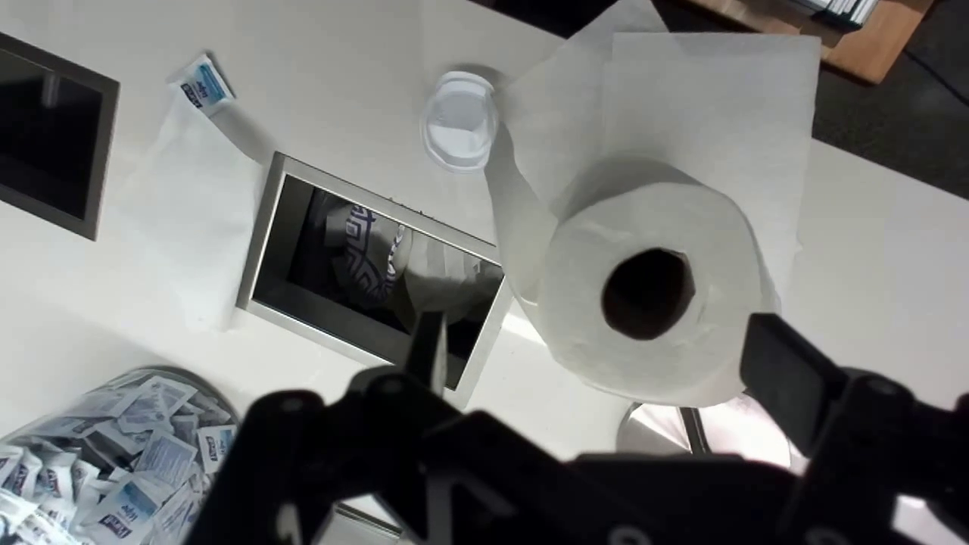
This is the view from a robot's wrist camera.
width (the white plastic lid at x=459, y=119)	71 millimetres
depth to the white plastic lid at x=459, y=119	522 millimetres
